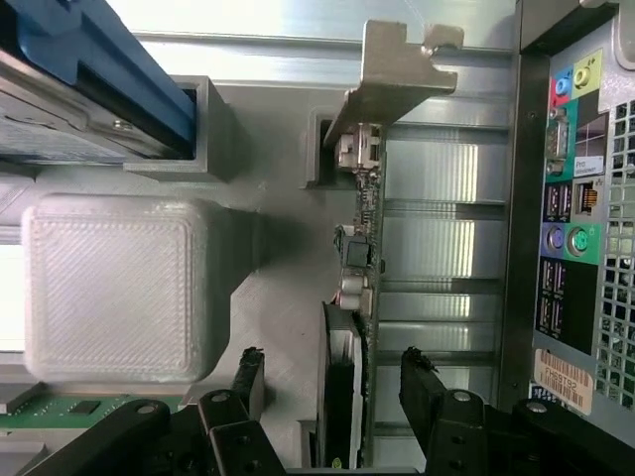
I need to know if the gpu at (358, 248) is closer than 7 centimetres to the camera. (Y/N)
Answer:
N
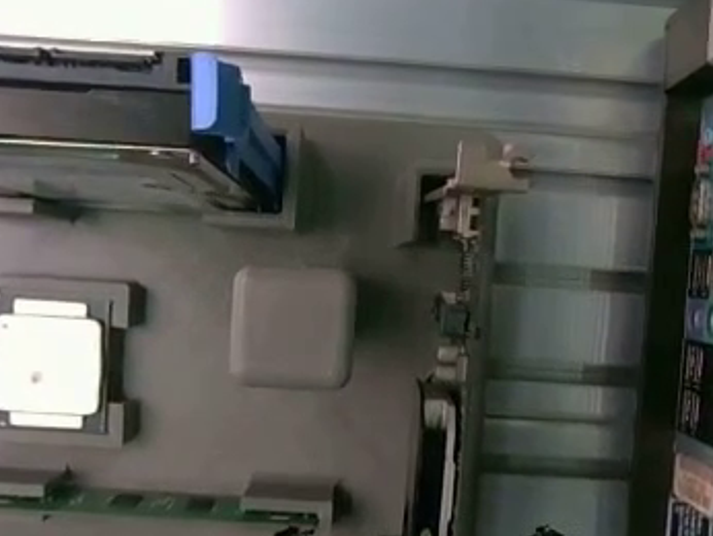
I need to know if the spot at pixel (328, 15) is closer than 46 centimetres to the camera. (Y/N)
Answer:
Y
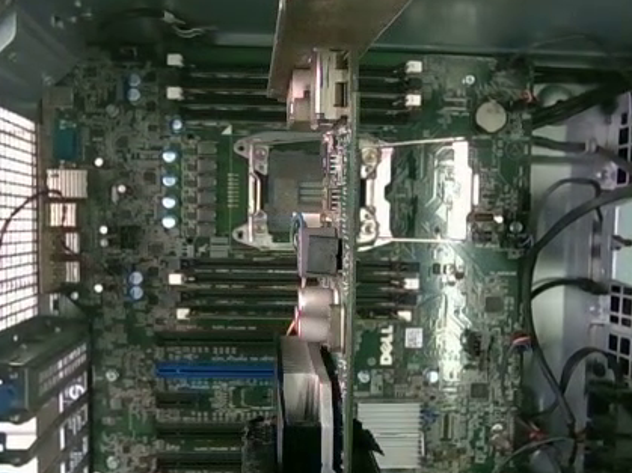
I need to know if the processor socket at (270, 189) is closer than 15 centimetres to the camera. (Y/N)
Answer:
N
